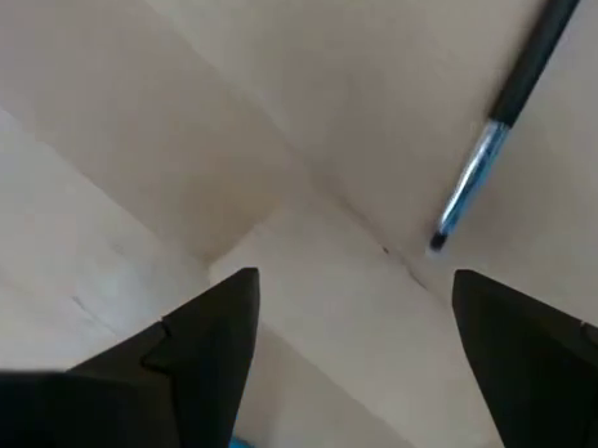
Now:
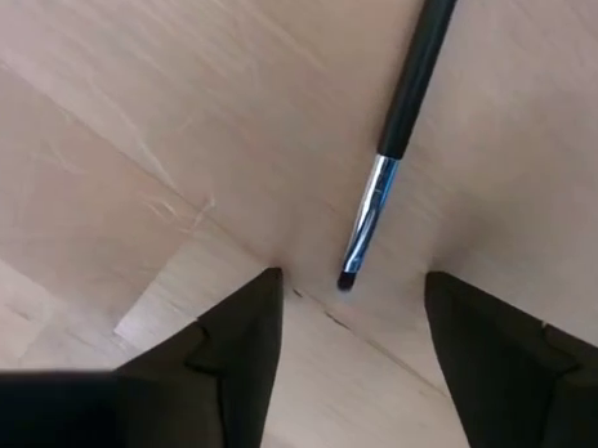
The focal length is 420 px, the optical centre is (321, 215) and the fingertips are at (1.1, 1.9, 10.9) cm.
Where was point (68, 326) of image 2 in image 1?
[165, 268]
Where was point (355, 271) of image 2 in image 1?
[448, 232]
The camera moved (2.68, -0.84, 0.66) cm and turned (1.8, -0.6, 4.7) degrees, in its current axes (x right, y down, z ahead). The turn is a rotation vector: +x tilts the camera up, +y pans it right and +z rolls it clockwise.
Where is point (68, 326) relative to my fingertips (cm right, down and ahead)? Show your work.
Match in image 1: (165, 268)
Lens distortion: small
Without the rotation = (165, 268) rotated by (-1.8, 0.6, -4.7) degrees = (175, 294)
Shift in x = 175 - 68 = 107 px
Pixels from centre = 175 - 321 = -146 px
Depth = (focal length * move right - pixels from centre * move ahead) / shift = (420 * 2.68 - (-146) * 0.66) / 107 = (1125.6 - (-96.36)) / 107 = 1221.96 / 107 = 11.4 cm
Right of the camera = (x - centre x) * depth / focal length = (68 - 321) * 11.4 / 420 = -6.9 cm
Down from the camera = (y - centre y) * depth / focal length = (326 - 215) * 11.4 / 420 = 3.0 cm
From the fingertips = (right, down, depth) - fingertips = (-6.9, 3.0, 11.4) - (1.1, 1.9, 10.9) = (-8.0, 1.1, 0.5) cm
Would the fingertips close on that exact spot? no
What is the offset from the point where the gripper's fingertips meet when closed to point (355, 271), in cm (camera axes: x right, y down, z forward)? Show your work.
Match in image 1: (448, 232)
Lens distortion: small
Without the rotation = (448, 232) rotated by (-1.8, 0.6, -4.7) degrees = (455, 235)
Shift in x = 455 - 355 = 100 px
Pixels from centre = 455 - 321 = 134 px
Depth = (focal length * move right - pixels from centre * move ahead) / shift = (420 * 2.68 - 134 * 0.66) / 100 = (1125.6 - 88.44) / 100 = 1037.16 / 100 = 10.4 cm
Right of the camera = (x - centre x) * depth / focal length = (355 - 321) * 10.4 / 420 = 0.8 cm
Down from the camera = (y - centre y) * depth / focal length = (271 - 215) * 10.4 / 420 = 1.4 cm
From the fingertips = (right, down, depth) - fingertips = (0.8, 1.4, 10.4) - (1.1, 1.9, 10.9) = (-0.3, -0.5, -0.5) cm
Would the fingertips close on that exact spot? yes
